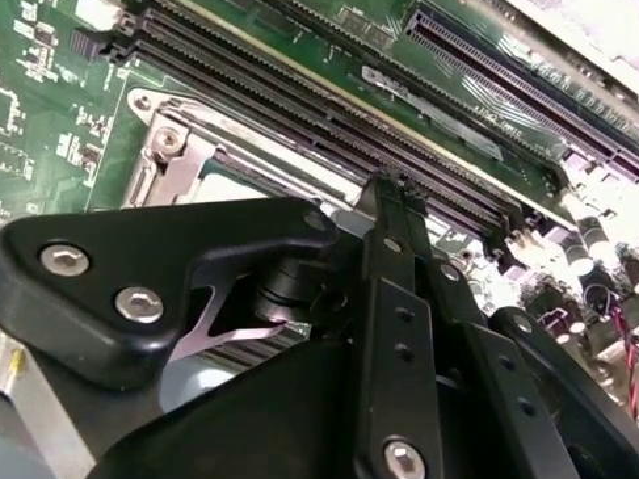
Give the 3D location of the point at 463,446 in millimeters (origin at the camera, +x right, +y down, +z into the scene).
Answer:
(22, 31, 77)

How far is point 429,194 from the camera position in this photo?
178 mm

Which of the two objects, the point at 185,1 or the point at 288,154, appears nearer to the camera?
the point at 185,1

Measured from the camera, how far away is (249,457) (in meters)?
0.063

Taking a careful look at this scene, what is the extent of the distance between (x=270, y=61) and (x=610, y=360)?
0.564 feet

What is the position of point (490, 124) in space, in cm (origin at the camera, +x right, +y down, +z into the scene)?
(5.4, -3.6, 16.1)

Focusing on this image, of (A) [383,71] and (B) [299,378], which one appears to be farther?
(A) [383,71]

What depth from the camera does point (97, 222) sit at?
8.4cm

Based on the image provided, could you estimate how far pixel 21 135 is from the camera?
0.605ft

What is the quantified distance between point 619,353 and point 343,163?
134 mm

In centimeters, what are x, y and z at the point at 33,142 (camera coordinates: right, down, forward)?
(-9.9, -3.4, 18.6)

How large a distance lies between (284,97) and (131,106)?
0.051m

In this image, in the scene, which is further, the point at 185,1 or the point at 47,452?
the point at 185,1

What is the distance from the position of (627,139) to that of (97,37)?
15.7 cm

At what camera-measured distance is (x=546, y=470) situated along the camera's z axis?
0.068m

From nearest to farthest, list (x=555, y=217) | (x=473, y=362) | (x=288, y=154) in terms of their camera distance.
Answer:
(x=473, y=362) → (x=555, y=217) → (x=288, y=154)

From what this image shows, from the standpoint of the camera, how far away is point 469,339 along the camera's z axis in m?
0.093

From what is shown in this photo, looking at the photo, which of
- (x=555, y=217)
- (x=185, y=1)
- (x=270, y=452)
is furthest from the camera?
(x=555, y=217)

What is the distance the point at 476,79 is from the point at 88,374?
0.401 ft

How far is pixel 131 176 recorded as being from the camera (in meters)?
0.189

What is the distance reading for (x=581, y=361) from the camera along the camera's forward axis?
20.3cm

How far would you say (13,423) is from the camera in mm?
81

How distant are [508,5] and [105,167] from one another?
153 millimetres
